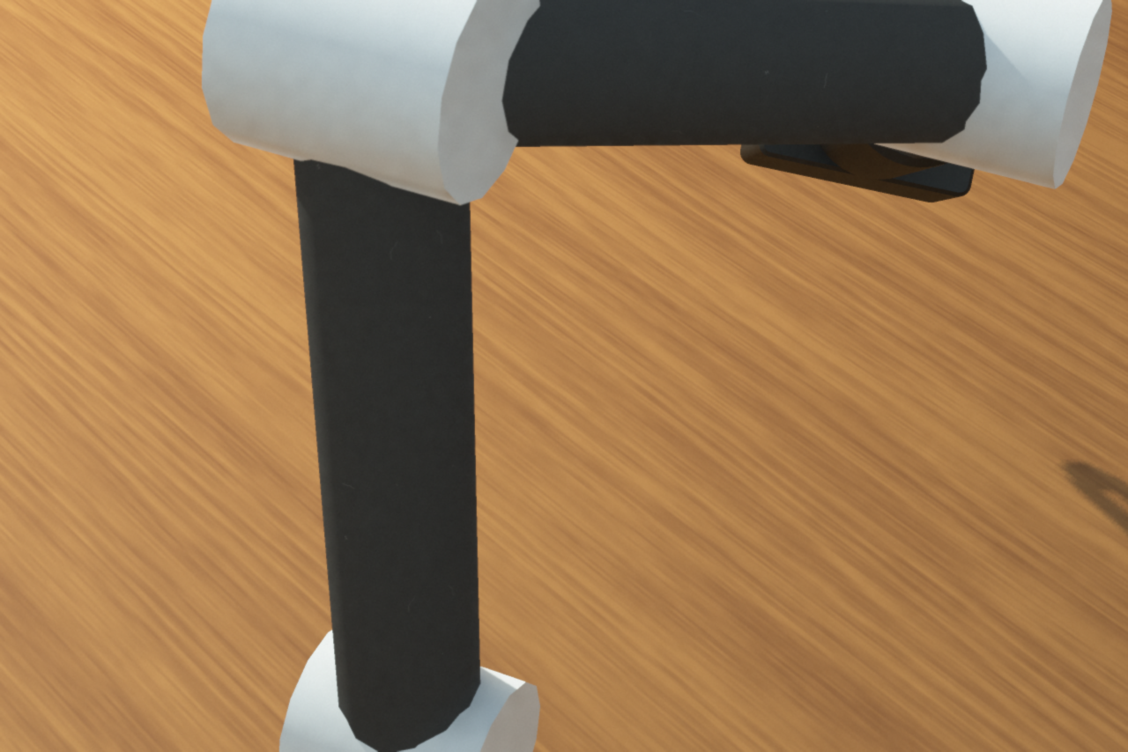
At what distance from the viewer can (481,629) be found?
3.226ft

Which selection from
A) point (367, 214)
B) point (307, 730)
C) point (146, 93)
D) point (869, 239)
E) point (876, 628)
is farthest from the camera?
point (146, 93)

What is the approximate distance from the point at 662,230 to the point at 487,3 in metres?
0.630

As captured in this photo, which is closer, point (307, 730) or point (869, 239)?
point (307, 730)

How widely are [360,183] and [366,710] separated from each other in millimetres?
217

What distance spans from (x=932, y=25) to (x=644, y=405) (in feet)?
1.391

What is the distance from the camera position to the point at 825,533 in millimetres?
1032

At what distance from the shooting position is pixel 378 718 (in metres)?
0.752

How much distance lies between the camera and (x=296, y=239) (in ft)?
3.930

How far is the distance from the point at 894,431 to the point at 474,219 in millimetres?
266

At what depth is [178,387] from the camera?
1105 mm

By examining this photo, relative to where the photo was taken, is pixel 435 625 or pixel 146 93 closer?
pixel 435 625

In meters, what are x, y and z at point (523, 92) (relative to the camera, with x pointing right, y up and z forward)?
(-0.011, 0.077, 0.614)

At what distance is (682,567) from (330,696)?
0.908 ft

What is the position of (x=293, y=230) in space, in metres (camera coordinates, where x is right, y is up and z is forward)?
(-0.144, 0.077, 1.204)

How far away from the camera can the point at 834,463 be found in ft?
3.505

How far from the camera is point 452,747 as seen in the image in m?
0.757

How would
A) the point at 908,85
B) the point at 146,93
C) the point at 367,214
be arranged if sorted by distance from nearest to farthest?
the point at 367,214
the point at 908,85
the point at 146,93

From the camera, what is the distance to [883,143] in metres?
0.750

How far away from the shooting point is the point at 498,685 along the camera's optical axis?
0.774m

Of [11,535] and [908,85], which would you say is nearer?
[908,85]

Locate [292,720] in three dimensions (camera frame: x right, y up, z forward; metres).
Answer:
(-0.093, -0.118, 0.774)

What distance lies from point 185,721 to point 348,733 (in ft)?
0.638
